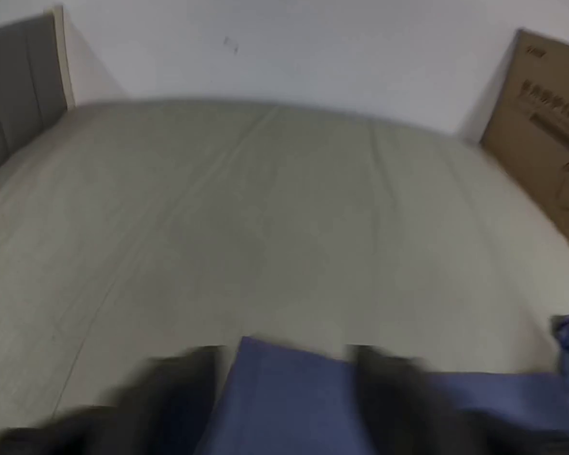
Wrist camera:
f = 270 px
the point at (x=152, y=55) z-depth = 0.68 m.
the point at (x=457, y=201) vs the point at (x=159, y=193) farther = The point at (x=457, y=201).
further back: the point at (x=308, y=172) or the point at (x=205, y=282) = The point at (x=308, y=172).
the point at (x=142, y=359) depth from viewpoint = 0.21 m.
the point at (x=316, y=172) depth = 0.48 m.
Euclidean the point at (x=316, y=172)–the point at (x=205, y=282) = 0.29 m.
